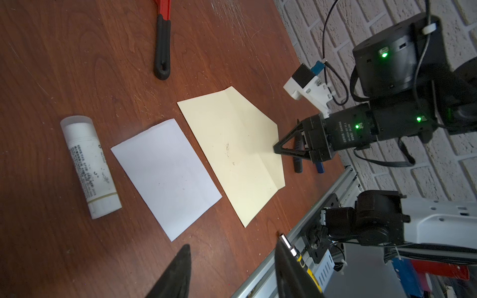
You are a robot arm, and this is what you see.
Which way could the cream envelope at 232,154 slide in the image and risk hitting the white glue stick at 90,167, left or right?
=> left
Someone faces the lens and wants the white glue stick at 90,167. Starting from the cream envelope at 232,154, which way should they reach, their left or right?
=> right
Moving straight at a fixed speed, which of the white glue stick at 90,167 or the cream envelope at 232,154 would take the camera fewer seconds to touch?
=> the white glue stick
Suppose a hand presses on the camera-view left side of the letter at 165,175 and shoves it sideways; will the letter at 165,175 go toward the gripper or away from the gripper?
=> toward the gripper
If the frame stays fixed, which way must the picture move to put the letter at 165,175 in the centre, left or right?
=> right
